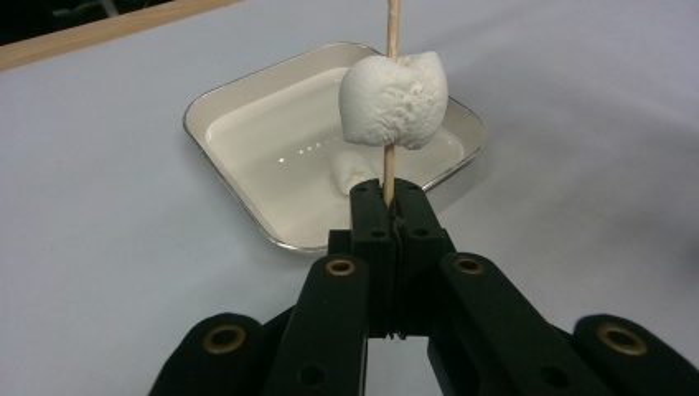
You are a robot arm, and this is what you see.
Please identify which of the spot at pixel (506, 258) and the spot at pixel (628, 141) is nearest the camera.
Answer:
spot at pixel (506, 258)
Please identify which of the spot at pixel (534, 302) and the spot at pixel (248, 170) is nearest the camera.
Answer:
spot at pixel (534, 302)
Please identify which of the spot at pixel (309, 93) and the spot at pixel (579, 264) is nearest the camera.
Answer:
spot at pixel (579, 264)
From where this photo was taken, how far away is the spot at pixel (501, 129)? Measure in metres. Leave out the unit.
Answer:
0.247
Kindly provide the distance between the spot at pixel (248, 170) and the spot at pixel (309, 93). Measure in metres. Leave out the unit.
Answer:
0.085
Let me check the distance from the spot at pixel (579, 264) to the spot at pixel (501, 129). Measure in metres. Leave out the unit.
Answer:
0.105
